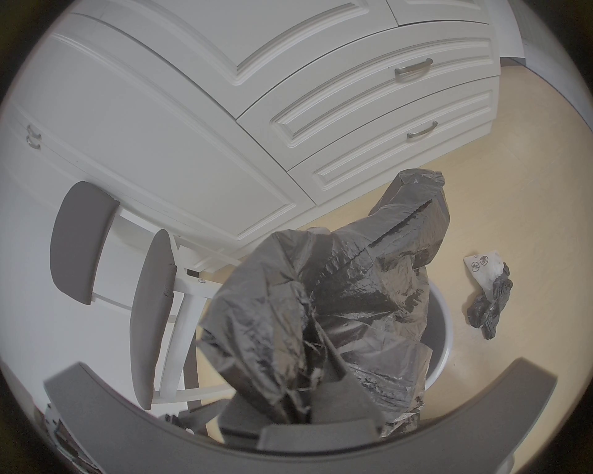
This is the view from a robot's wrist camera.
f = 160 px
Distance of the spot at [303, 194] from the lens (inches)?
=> 19.6 in
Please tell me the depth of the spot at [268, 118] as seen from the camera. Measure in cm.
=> 28.5 cm
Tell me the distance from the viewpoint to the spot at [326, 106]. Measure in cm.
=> 27.7 cm
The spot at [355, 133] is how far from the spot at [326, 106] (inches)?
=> 4.0 in
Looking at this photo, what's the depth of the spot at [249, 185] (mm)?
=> 431 mm
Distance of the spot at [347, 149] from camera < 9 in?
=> No
